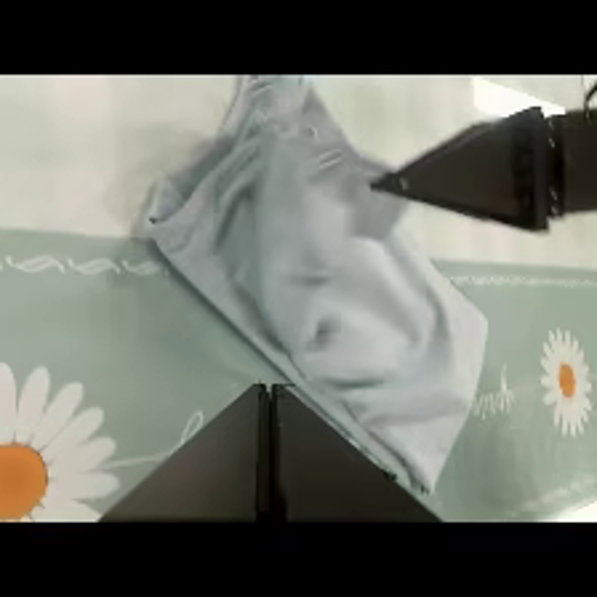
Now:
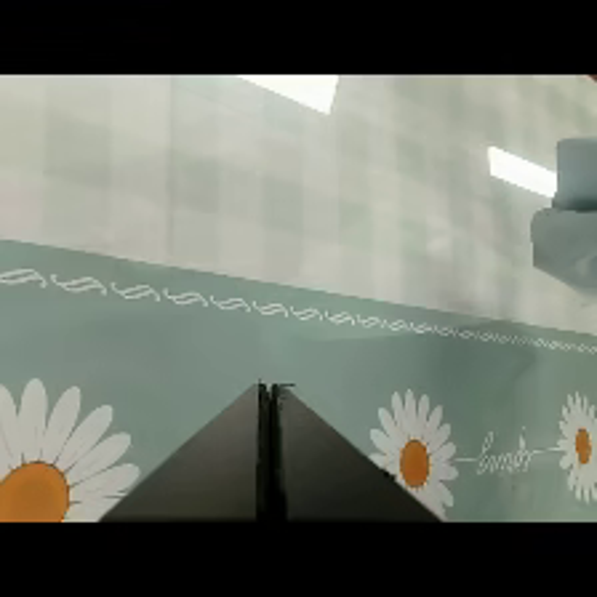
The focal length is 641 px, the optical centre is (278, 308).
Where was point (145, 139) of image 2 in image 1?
[92, 113]
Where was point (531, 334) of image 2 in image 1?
[508, 275]
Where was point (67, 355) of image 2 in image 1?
[32, 337]
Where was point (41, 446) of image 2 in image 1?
[14, 428]
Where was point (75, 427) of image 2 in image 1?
[47, 407]
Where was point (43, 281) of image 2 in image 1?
[0, 265]
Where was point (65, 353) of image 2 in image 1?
[29, 335]
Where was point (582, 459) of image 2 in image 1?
[566, 394]
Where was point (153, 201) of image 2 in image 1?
[106, 175]
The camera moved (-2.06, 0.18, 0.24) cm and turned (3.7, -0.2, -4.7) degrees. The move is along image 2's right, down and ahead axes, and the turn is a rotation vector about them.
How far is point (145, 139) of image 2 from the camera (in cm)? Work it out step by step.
Match in image 1: (92, 113)
Lens distortion: small
Corrected for the turn = (92, 113) rotated by (-3.7, 0.2, 4.7) degrees = (112, 143)
Disparity in x = 112 - 145 = -33 px
Pixels from centre = 112 - 278 = -166 px
Depth = (focal length * move right - pixels from centre * move ahead) / disparity = (641 * (-2.06) - (-166) * 0.24) / (-33) = (-1320.46 - (-39.84)) / (-33) = -1280.62 / (-33) = 38.8 cm
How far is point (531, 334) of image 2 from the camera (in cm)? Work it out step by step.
Match in image 1: (508, 275)
Lens distortion: small
Corrected for the turn = (508, 275) rotated by (-3.7, 0.2, 4.7) degrees = (511, 335)
Disparity in x = 511 - 531 = -20 px
Pixels from centre = 511 - 278 = 233 px
Depth = (focal length * move right - pixels from centre * move ahead) / disparity = (641 * (-2.06) - 233 * 0.24) / (-20) = (-1320.46 - 55.92) / (-20) = -1376.38 / (-20) = 68.8 cm
